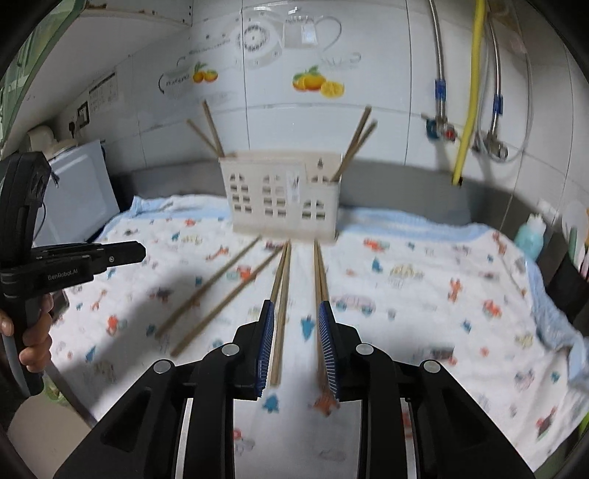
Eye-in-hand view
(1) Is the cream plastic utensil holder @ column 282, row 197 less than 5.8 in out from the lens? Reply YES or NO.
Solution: NO.
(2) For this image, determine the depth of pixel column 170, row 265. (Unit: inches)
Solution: 13.7 in.
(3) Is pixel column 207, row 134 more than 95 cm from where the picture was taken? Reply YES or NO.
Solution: NO.
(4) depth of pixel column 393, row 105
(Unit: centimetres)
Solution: 34.1 cm.
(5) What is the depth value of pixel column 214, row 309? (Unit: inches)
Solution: 10.6 in.
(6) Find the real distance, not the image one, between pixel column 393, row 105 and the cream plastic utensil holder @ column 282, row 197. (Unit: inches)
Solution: 11.3 in.
